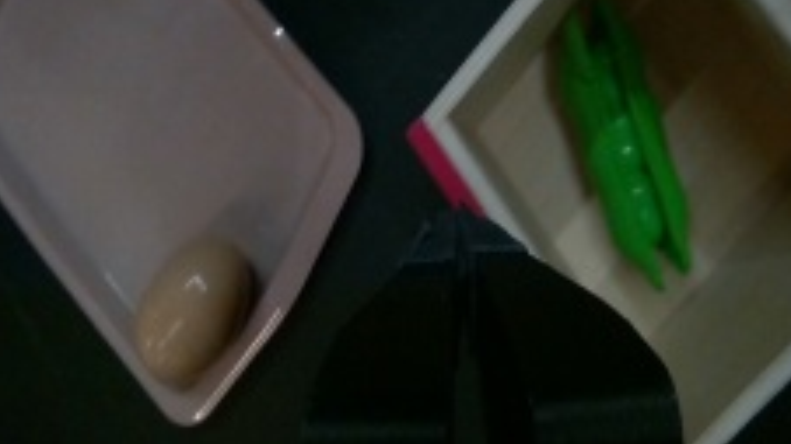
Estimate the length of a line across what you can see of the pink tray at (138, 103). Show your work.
Physical size ≈ 17.4 cm
Opposite edges: (12, 215), (264, 10)
Size in the image = sqrt((264 - 12)^2 + (215 - 10)^2) = 325 px
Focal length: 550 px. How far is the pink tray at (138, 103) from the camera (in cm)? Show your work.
Distance = focal length * physical size / size in the image = 550 * 17.4 / 325 = 29.4 cm
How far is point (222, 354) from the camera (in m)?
0.284
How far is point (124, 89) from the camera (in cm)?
31.0
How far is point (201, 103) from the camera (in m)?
0.301
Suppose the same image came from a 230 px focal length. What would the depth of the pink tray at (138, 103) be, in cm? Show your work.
Distance = focal length * physical size / size in the image = 230 * 17.4 / 325 = 12.3 cm
